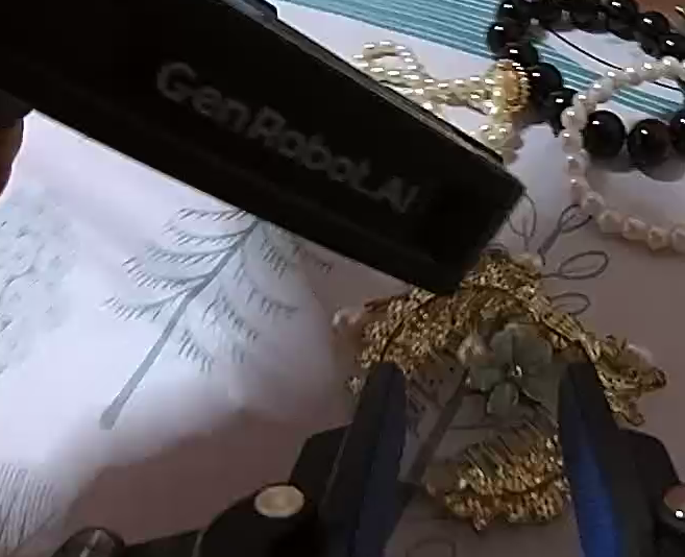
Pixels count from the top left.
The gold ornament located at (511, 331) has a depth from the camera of 16.3 cm.
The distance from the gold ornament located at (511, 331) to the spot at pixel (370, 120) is 9.9 cm.
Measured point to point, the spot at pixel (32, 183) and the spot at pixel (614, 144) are 22.2 cm apart.
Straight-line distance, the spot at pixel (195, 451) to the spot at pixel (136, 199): 9.8 cm.
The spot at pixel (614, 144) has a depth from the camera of 18.4 cm.
